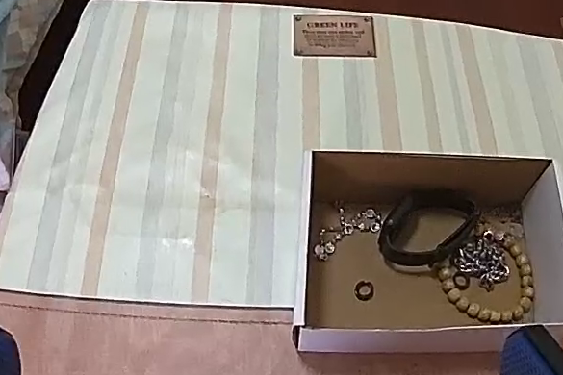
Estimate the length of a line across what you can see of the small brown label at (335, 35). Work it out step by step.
Real size ≈ 7.4 cm
Edges: (295, 35), (374, 36)
Size in pixels = √((374 - 295)² + (36 - 35)²) = 79 px
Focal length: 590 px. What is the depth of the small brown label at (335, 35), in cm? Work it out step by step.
Distance from the camera = focal length · real size / size in pixels = 590 · 7.4 / 79 = 55.3 cm
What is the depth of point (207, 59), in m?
0.527
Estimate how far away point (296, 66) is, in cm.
51.6
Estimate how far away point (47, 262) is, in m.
0.431
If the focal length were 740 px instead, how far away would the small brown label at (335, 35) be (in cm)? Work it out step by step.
Distance from the camera = focal length · real size / size in pixels = 740 · 7.4 / 79 = 69.3 cm
